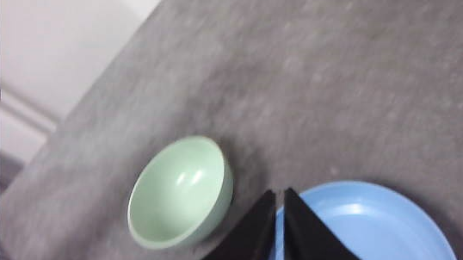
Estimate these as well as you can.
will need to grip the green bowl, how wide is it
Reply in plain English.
It measures about 13.5 centimetres.
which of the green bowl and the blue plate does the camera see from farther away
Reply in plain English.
The green bowl, it's more distant.
